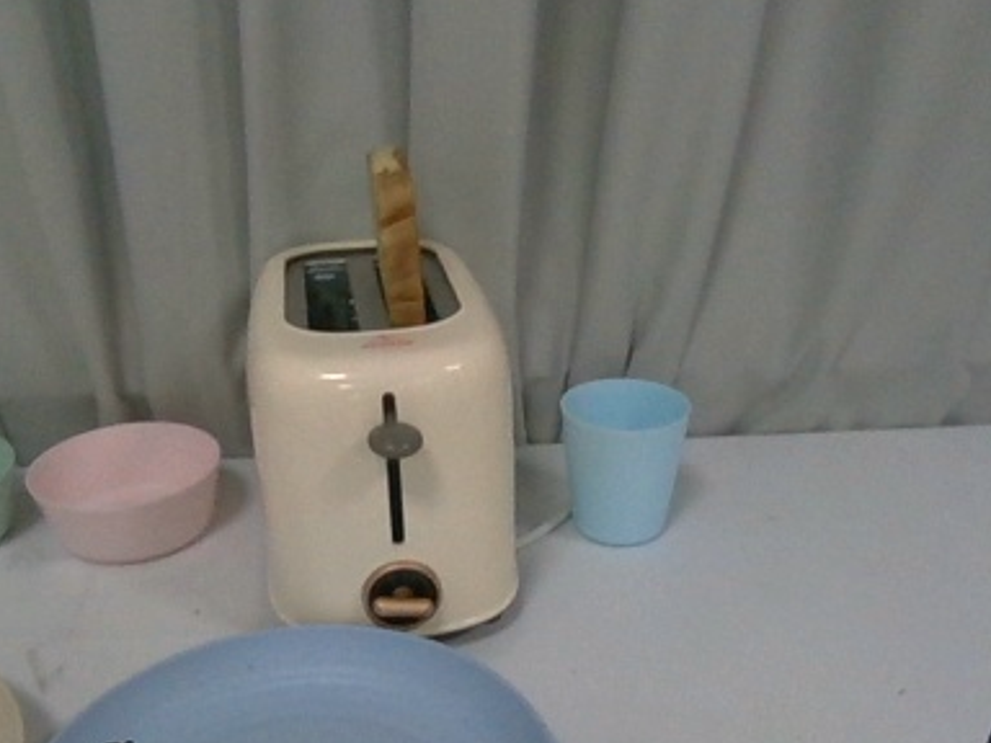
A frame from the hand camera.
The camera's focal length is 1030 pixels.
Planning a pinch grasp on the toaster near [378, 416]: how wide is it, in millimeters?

127 millimeters

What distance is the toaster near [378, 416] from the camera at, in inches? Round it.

19 inches

